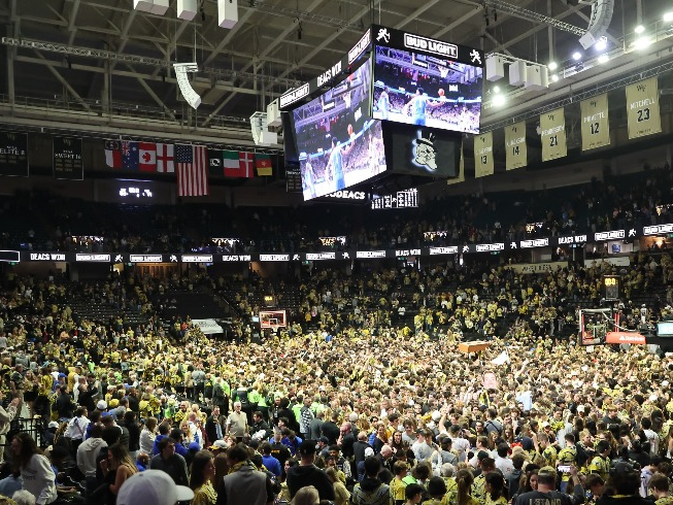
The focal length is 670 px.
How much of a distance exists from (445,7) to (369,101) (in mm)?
9626

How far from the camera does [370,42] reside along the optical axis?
47.0 feet

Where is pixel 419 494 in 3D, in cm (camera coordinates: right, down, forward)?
(65, 188, 520)

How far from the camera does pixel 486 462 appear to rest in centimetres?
596

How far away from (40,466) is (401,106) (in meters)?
11.1

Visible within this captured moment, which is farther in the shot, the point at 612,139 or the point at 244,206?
the point at 244,206

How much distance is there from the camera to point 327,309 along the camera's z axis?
36607 mm

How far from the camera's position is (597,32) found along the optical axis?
15914 mm

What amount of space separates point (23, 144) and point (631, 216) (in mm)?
26082

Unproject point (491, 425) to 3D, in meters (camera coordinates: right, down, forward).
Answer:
(2.29, 2.56, 9.81)

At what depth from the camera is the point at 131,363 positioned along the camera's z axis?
65.5 ft

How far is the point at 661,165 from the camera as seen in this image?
113 feet

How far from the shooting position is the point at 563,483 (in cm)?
658

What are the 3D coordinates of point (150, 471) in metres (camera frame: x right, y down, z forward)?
(-0.93, 1.11, 3.47)

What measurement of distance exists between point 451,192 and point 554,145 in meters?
22.4

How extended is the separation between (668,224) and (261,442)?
24658 mm

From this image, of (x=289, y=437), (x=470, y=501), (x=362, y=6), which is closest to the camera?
(x=470, y=501)

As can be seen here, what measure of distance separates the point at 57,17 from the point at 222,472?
22721 mm

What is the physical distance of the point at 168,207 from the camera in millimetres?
42584

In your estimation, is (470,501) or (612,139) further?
(612,139)

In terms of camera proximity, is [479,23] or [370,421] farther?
[479,23]

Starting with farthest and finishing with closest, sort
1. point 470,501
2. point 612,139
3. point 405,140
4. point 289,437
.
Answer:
point 612,139, point 405,140, point 289,437, point 470,501

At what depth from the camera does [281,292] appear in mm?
39503
